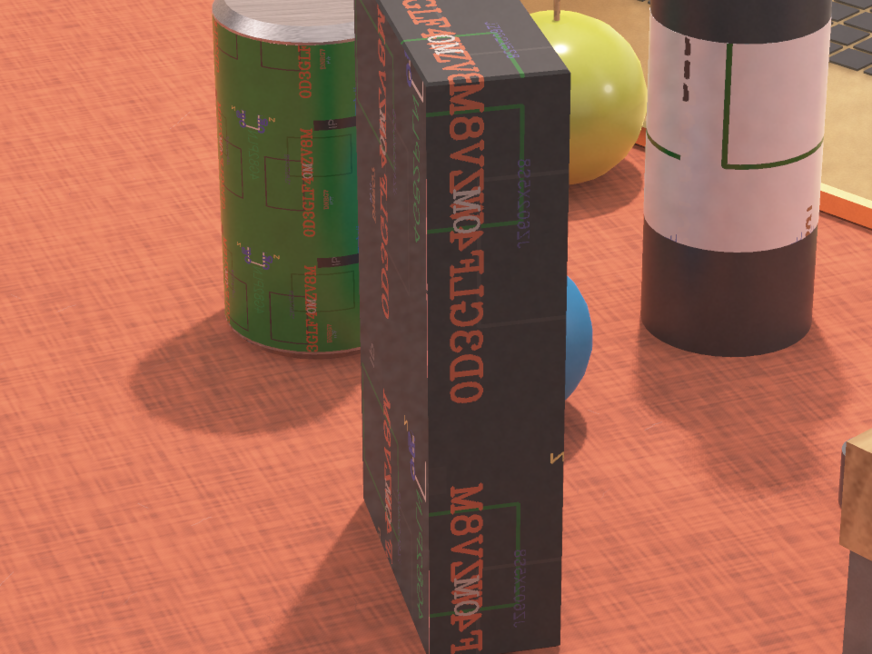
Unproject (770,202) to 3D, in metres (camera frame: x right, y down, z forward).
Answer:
(0.111, -0.042, 0.962)

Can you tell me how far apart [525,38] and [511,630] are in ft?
0.57

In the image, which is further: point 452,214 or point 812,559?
point 812,559

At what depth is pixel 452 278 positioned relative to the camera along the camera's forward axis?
30.26 inches

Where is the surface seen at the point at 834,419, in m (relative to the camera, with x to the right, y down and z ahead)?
(0.131, 0.030, 0.949)

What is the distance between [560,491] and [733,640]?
0.07 meters

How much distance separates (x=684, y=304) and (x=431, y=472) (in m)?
0.21

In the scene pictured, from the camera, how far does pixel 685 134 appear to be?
37.63 inches

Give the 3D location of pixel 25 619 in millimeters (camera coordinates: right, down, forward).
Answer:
(-120, 86, 846)

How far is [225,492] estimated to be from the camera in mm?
909

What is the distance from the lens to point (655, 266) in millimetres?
989

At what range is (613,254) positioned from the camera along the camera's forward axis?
3.469ft

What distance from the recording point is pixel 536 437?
0.80 meters

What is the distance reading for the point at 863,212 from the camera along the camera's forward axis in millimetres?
1071

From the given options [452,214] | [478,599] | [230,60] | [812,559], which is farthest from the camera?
[230,60]

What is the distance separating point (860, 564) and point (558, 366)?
0.345 feet

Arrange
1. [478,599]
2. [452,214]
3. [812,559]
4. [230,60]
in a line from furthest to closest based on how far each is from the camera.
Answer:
1. [230,60]
2. [812,559]
3. [478,599]
4. [452,214]

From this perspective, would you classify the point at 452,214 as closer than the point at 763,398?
Yes

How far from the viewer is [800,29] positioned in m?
0.94

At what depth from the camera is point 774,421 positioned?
0.95 m

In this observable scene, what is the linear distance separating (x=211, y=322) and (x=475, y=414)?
0.24 m

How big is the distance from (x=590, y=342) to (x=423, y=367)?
159mm
